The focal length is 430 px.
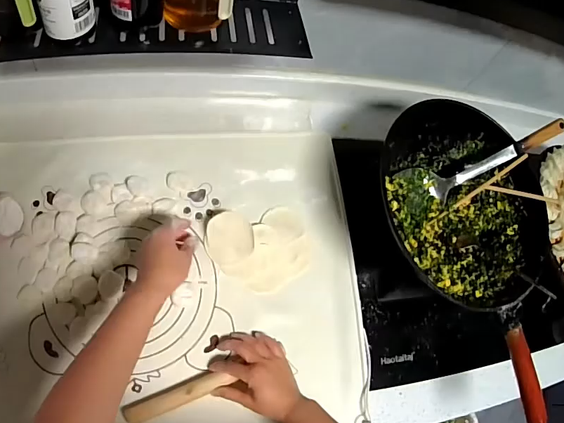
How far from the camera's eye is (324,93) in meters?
0.764

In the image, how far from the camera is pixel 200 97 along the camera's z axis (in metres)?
0.705

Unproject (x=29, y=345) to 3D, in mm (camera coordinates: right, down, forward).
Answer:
(-358, 196, 526)

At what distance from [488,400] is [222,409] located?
498 millimetres

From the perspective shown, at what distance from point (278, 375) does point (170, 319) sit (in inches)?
7.00

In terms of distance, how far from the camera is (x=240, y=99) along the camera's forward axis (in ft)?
2.386

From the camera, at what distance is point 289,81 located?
73.3 cm

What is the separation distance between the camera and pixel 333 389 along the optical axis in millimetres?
625

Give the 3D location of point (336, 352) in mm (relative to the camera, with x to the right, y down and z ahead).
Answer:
(89, 214, 638)

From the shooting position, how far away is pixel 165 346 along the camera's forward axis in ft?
1.922

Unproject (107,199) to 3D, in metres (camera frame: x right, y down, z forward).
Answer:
(-0.264, -0.020, 0.622)

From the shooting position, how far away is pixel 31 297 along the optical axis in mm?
549

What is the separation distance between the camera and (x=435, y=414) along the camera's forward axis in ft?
2.149

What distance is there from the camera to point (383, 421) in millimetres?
623

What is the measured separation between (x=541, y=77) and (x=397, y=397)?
2.652ft
